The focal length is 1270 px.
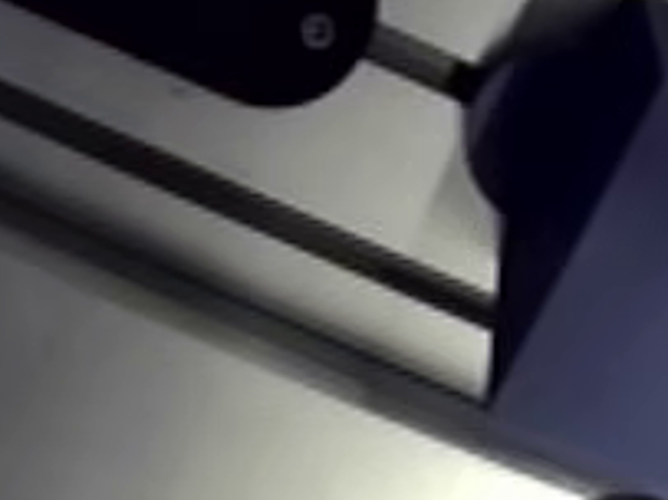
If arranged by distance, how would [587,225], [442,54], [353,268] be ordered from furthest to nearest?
1. [353,268]
2. [442,54]
3. [587,225]

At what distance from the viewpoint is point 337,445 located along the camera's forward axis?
31.5 cm

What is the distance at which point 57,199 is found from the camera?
12.41 inches

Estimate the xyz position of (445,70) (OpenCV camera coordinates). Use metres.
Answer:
(0.026, -0.042, 0.292)

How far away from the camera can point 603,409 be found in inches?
9.17

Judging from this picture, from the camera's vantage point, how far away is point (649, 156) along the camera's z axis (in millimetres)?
212

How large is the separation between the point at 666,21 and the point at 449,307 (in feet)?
0.320

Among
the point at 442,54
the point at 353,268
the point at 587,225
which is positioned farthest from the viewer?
the point at 353,268

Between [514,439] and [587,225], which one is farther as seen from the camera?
[514,439]

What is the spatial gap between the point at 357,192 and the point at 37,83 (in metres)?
0.082

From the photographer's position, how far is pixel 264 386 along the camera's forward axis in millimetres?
310

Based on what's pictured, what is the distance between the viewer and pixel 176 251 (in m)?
0.317

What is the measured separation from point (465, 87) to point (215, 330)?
0.085m

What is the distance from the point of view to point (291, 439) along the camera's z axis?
1.036 feet

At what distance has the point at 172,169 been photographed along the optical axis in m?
0.312

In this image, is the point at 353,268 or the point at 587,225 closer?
the point at 587,225

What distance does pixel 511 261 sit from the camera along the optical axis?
0.259 meters

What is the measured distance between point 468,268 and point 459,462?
0.163 ft

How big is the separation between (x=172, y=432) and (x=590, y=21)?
0.146 metres

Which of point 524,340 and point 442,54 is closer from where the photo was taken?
point 524,340

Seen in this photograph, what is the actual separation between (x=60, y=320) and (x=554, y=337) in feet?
0.448

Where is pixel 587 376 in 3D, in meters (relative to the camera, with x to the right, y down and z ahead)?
(0.047, 0.024, 0.231)

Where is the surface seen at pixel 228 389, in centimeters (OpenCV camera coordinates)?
(-2.6, 3.4, 31.2)
